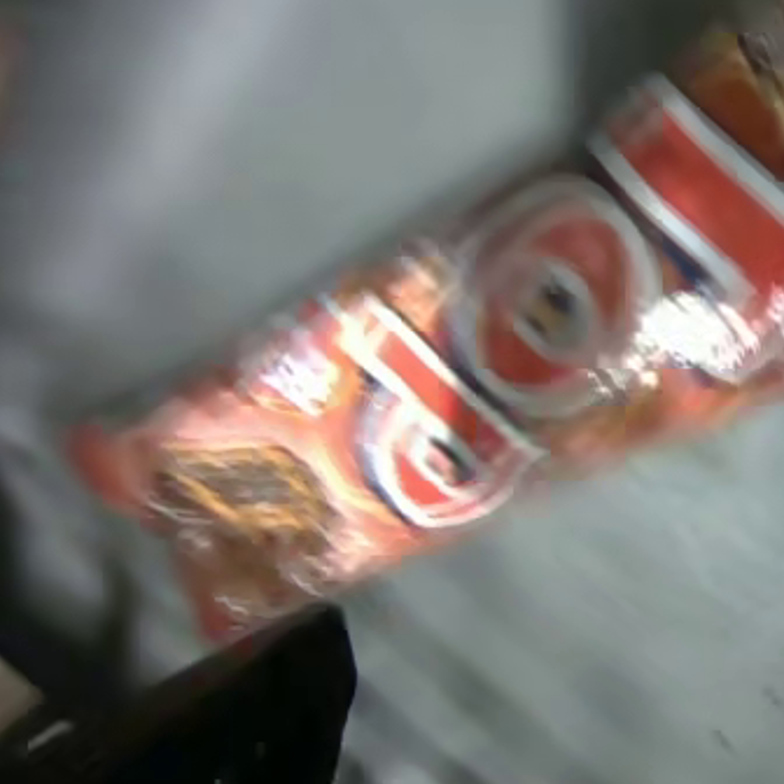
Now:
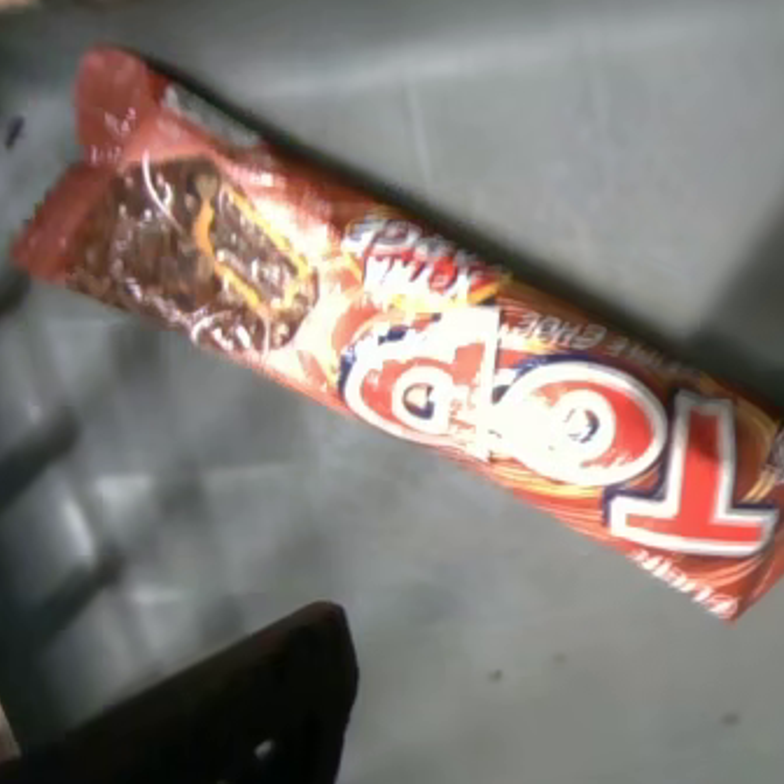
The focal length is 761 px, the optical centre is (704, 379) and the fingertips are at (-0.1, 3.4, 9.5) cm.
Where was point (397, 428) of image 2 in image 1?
[474, 508]
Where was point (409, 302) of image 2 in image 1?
[336, 379]
